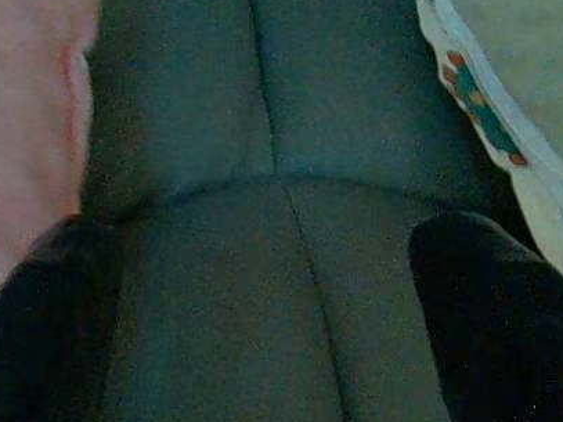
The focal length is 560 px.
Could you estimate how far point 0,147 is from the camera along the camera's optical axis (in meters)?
0.164

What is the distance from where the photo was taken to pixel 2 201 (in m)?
0.155

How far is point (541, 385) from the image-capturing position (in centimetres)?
6.5

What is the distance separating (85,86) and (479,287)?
0.569 ft

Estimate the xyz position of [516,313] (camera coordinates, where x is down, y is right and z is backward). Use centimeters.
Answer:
(1.3, 2.9, -7.2)

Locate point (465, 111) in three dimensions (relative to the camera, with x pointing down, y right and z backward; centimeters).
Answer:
(-4.3, 7.8, -24.8)

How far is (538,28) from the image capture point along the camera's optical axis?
24.0 centimetres

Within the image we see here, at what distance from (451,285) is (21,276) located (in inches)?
2.46

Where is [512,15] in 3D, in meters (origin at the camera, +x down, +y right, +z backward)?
(-0.082, 0.097, -0.244)

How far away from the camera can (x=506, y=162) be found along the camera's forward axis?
0.224m

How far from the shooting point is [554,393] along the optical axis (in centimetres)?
6.4

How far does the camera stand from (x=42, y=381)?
0.196ft

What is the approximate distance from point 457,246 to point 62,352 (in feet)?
0.196

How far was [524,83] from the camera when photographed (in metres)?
0.225

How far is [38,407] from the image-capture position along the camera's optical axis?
0.059m
